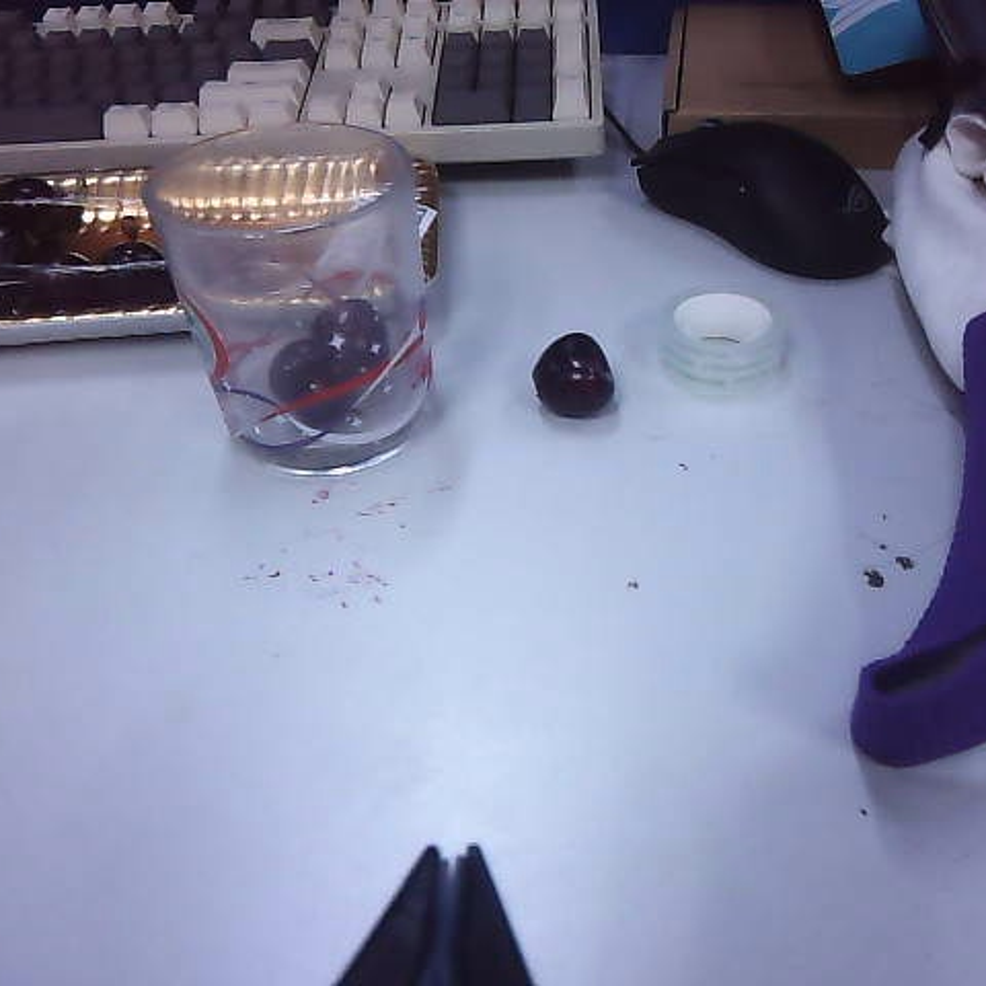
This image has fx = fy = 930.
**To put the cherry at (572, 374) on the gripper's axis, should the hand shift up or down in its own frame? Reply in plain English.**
For pointing at the cherry at (572, 374), the required vertical shift in the gripper frame is down.

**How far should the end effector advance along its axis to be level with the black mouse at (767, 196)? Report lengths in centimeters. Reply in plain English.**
Looking down the gripper's axis, the fingertips are behind the black mouse at (767, 196) by 34.5 centimeters.

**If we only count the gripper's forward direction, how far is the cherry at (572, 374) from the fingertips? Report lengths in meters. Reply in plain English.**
The cherry at (572, 374) lies ahead of the gripper tips, along the gripper axis, by 0.232 meters.

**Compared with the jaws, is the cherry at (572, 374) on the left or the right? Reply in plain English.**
To line up with the cherry at (572, 374), the gripper must shift right.

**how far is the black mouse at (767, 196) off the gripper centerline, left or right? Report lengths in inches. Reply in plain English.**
Measured left/right from the fingertips, the black mouse at (767, 196) sits 3.9 inches to the right.

